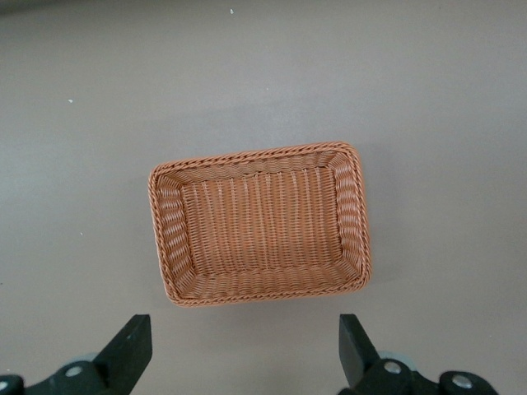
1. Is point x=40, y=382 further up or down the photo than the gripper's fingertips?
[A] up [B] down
B
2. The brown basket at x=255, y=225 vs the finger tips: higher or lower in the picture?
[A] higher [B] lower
A
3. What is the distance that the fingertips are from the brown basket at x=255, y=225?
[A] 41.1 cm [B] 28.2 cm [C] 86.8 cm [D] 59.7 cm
A
